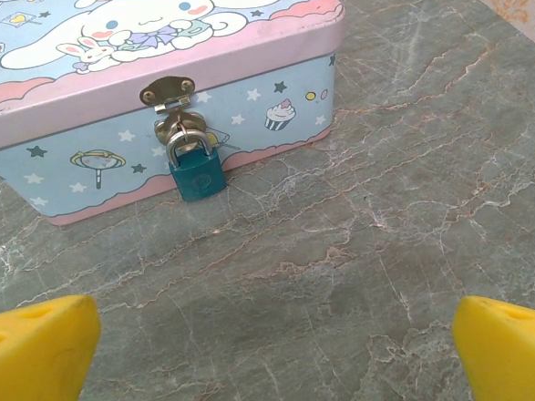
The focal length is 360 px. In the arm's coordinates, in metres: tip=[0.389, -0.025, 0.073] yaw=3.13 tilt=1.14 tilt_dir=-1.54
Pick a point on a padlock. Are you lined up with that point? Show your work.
Padlock: pixel (196, 171)
Spot straight below the gripper: (290, 364)
Offset right in the picture ~ -0.043 m
Offset up in the picture ~ 0.082 m
Picture right, in the arm's axes = (cos(yaw), sin(yaw)) = (cos(3.13), sin(3.13)) = (-1.000, 0.012)
Picture up, in the arm's axes = (-sin(yaw), cos(yaw)) = (-0.012, -1.000)
Move = offset right * picture right + offset up * picture up = -0.043 * (-1.000, 0.012) + 0.082 * (-0.012, -1.000) = (0.042, -0.083) m
New position = tip + move = (0.389, -0.025) + (0.042, -0.083) = (0.431, -0.108) m
Length of the move = sqrt(0.042**2 + (-0.083)**2) = 0.093 m
Lined up (within 0.02 m)? 0.093 >= 0.02, so no
